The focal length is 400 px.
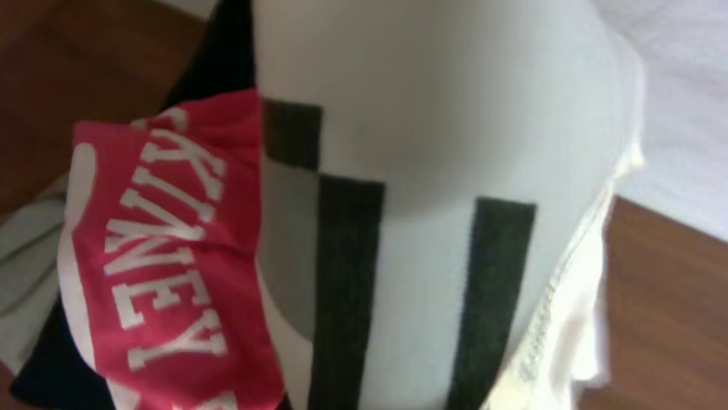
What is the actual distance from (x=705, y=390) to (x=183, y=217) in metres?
0.361

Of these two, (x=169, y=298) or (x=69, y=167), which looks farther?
(x=69, y=167)

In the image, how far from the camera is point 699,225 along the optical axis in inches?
12.71

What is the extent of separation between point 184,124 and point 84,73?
17.9 centimetres

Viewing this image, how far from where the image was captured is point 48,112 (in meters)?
0.317

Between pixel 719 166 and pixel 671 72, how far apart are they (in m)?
0.090

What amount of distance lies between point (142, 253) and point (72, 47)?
25.5 cm

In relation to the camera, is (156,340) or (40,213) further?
(40,213)

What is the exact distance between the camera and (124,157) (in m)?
0.207

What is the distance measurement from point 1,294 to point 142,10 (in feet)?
0.860

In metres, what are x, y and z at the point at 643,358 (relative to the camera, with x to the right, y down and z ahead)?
(0.199, 0.109, 0.278)

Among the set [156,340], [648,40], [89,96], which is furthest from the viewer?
[89,96]

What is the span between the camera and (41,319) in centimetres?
22.1

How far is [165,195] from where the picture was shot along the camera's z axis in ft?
0.681

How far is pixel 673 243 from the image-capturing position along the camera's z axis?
318mm

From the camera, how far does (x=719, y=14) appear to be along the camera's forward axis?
19.9cm

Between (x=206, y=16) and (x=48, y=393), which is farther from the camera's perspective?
(x=206, y=16)

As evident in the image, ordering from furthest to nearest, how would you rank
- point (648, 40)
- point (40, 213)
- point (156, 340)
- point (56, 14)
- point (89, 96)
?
point (56, 14) → point (89, 96) → point (40, 213) → point (648, 40) → point (156, 340)

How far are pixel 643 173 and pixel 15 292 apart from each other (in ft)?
1.419

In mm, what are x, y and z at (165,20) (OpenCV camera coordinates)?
(-178, -166, 361)

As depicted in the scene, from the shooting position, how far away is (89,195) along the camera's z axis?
194mm

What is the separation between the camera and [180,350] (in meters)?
0.192

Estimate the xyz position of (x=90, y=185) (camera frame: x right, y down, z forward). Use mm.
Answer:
(-134, -9, 196)
